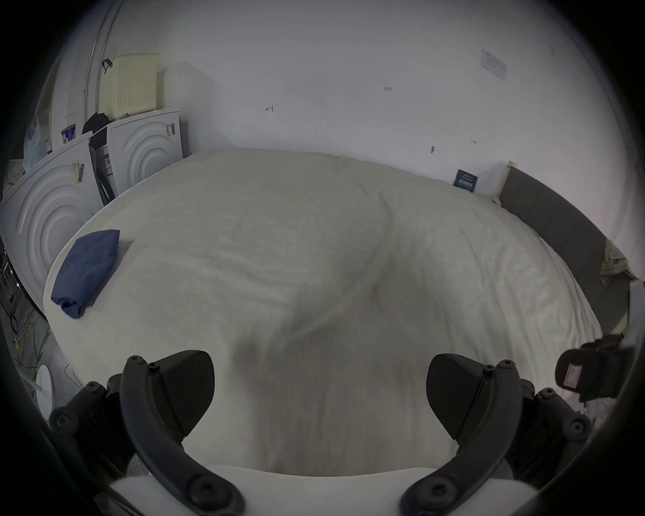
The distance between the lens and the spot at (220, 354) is 6.6 in.
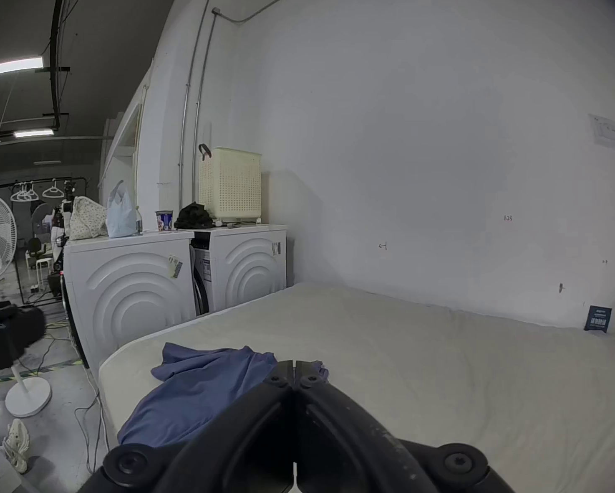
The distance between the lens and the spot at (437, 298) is 41.9 in.
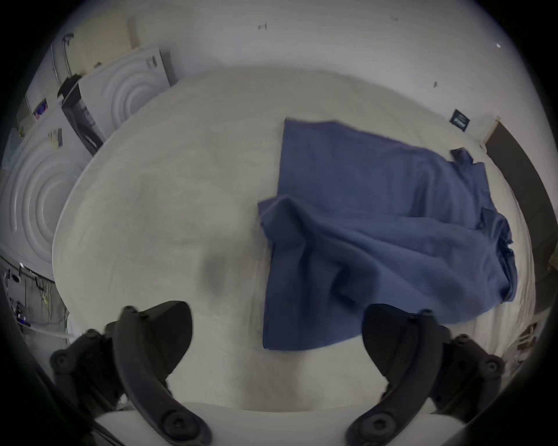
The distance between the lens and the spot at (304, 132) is 9.7 in.
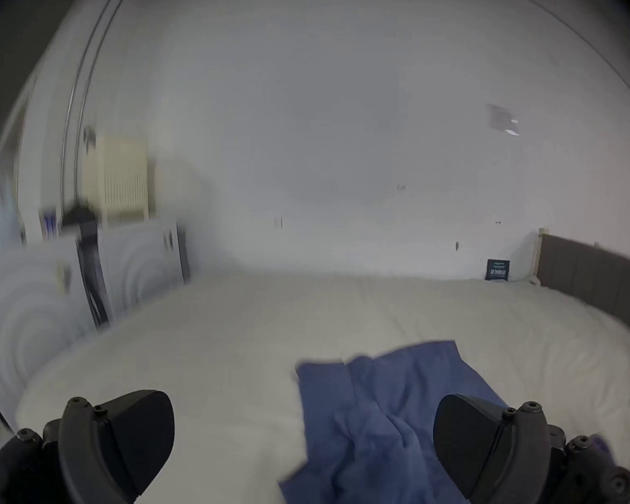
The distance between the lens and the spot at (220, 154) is 48.0 in.
